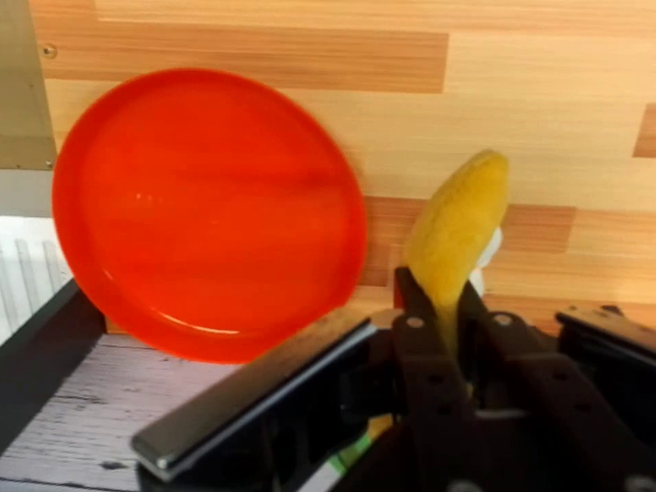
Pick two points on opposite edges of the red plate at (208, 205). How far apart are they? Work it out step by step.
True size ~ 18.8 cm
Edge pixels: (80, 287), (329, 135)
Apparent size = sqrt((329 - 80)**2 + (287 - 135)**2) = 292 px
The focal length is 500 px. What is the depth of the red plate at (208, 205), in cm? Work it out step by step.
Distance from the camera = focal length * true size / apparent size = 500 * 18.8 / 292 = 32.2 cm
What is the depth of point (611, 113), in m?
0.296
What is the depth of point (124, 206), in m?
0.325
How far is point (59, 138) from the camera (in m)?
0.315
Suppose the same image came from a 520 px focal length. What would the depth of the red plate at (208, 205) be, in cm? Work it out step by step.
Distance from the camera = focal length * true size / apparent size = 520 * 18.8 / 292 = 33.5 cm
